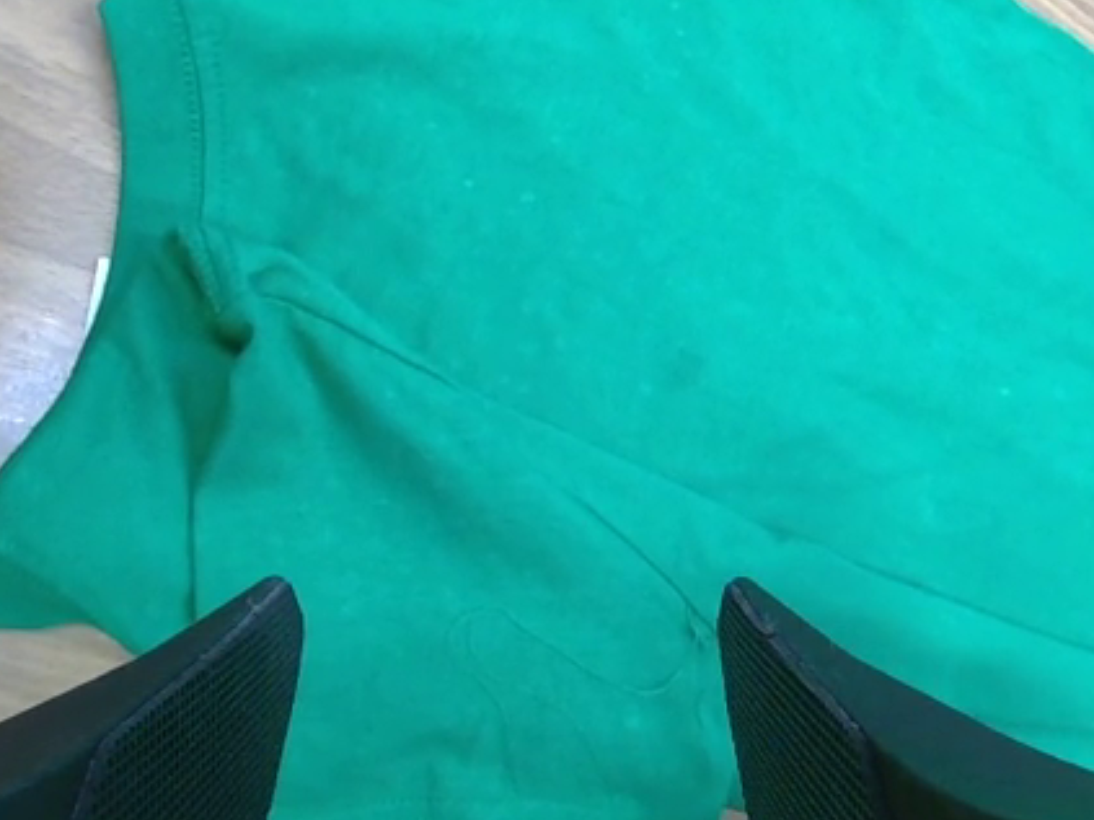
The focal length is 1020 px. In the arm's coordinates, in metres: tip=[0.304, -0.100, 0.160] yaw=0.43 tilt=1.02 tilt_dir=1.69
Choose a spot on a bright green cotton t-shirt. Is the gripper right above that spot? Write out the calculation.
Bright green cotton t-shirt: at (624, 231)
Where the gripper would land: (294, 579)
Gap right in the image: about 0.103 m
Gap up in the image: about 0.110 m
Image right, in the arm's axes = (cos(yaw), sin(yaw)) = (cos(0.43), sin(0.43)) = (0.909, 0.417)
Image up, in the arm's axes = (-sin(yaw), cos(yaw)) = (-0.417, 0.909)
Move = gap right * image right + gap up * image up = 0.103 * (0.909, 0.417) + 0.110 * (-0.417, 0.909) = (0.048, 0.143) m
Target = tip + move = (0.304, -0.100) + (0.048, 0.143) = (0.352, 0.043) m
Distance to move = sqrt(0.048^2 + 0.143^2) = 0.151 m
Lined up (within 0.02 m)? 0.151 >= 0.02, so no
